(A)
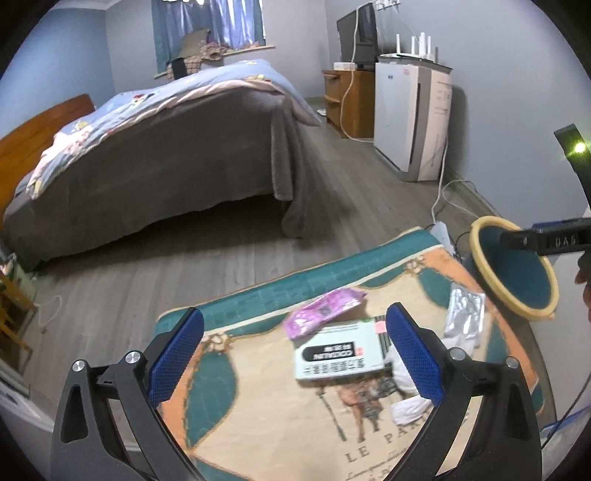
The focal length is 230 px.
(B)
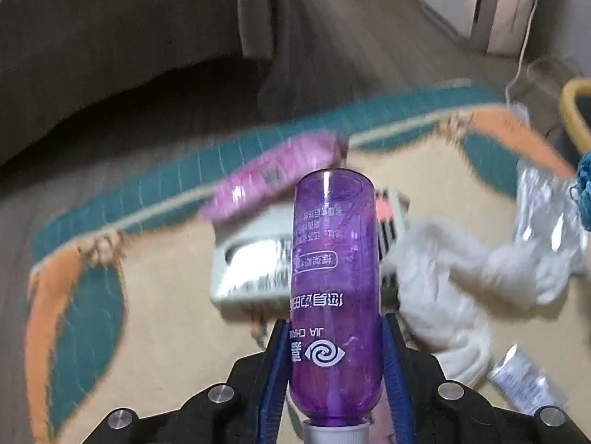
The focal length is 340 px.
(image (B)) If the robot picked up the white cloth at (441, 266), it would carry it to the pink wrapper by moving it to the left in the frame.
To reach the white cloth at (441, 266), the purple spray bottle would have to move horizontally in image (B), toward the right.
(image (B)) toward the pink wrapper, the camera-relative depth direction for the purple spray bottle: farther
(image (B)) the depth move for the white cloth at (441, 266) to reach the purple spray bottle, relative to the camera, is closer
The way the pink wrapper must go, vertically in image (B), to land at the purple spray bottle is down.
